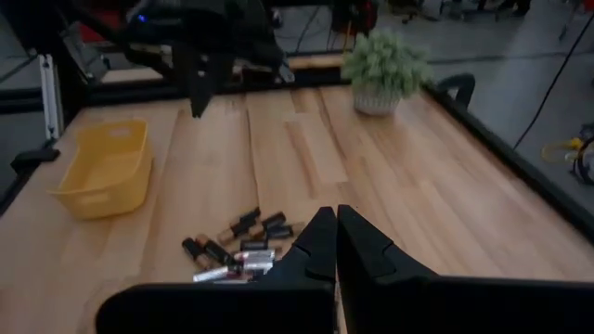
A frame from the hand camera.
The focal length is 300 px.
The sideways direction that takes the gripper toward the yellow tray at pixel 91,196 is left.
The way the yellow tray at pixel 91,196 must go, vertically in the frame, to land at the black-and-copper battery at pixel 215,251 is down.
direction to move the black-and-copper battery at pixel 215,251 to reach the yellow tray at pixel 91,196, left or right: left
